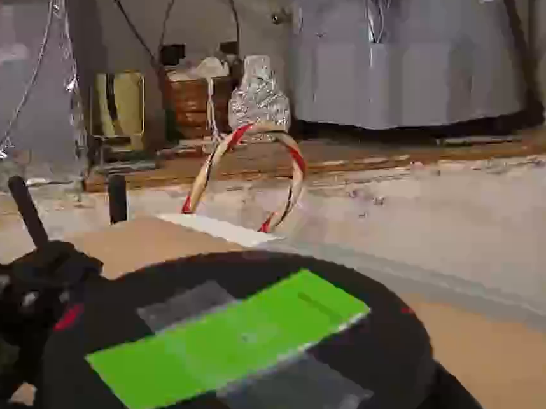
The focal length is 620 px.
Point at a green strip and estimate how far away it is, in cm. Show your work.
Position in the image: (223, 347)
Opposite edges: (111, 389), (350, 294)
Apparent size = sqrt((350 - 111)^2 + (389 - 294)^2) = 257 px
Physical size: about 4.8 cm
Depth = focal length * physical size / apparent size = 620 * 4.8 / 257 = 11.6 cm
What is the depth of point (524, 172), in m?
1.309
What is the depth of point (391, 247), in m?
1.319
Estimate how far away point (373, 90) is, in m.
1.345
